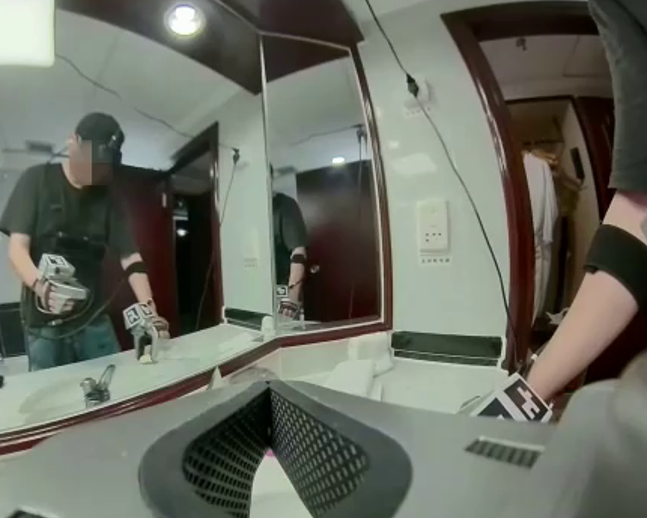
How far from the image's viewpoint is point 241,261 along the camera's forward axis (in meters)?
1.048

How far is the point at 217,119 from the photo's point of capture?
43.27 inches

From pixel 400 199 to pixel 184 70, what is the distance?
1209mm

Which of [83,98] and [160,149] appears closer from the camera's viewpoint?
[83,98]

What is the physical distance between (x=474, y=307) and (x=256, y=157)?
102.8 centimetres

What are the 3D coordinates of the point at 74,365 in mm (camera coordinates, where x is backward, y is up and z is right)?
(-446, -388, -852)

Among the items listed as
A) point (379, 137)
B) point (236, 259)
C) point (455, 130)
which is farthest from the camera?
point (236, 259)

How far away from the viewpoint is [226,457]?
0.210ft

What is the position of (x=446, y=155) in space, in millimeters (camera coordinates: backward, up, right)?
(-649, 307, 382)

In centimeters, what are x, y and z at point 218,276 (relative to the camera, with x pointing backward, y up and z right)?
(-113.2, -9.4, -56.2)

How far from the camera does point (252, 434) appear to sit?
8.3cm

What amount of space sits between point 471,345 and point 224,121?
1481 millimetres

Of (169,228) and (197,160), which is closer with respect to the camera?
(197,160)

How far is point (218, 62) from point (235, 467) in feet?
3.730

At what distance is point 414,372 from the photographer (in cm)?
63.9

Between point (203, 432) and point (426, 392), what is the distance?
63.4 centimetres

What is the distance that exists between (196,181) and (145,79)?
68.2cm

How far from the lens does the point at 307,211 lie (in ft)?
3.235

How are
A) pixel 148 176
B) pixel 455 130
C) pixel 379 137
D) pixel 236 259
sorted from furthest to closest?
pixel 148 176
pixel 236 259
pixel 379 137
pixel 455 130

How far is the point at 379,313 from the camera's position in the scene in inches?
29.25

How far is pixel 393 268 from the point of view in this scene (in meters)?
0.745

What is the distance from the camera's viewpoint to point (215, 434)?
6.1 cm

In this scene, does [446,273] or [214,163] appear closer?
[446,273]
